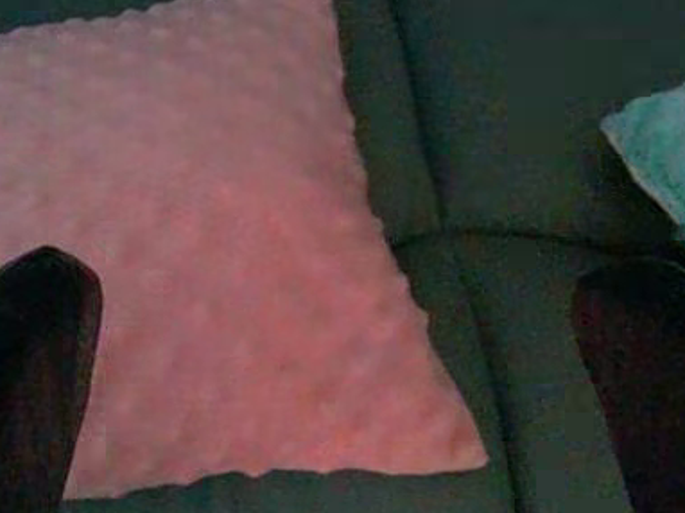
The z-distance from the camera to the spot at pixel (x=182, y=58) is 31.3 centimetres.
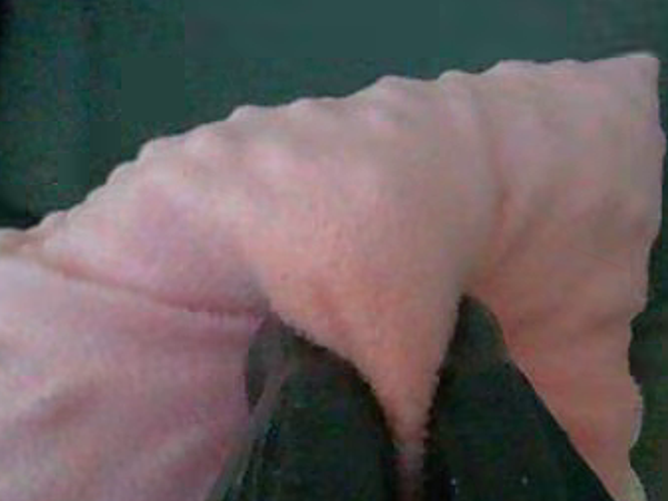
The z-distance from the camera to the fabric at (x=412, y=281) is 7.9 centimetres.
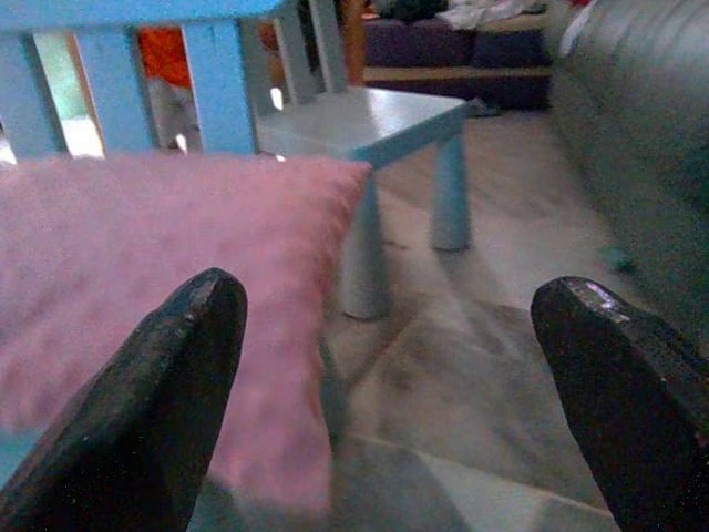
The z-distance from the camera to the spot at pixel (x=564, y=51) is 101.3 centimetres.
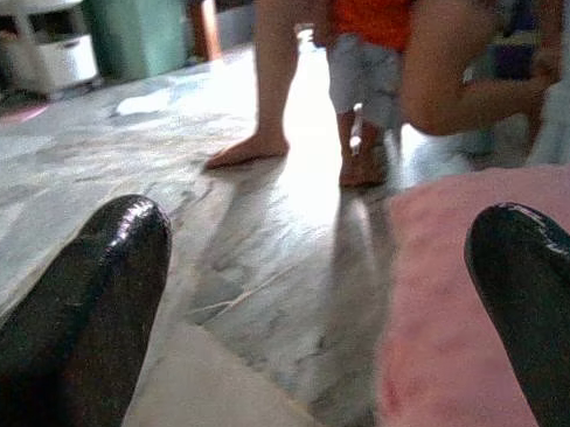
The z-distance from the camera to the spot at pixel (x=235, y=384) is 62.0 centimetres.
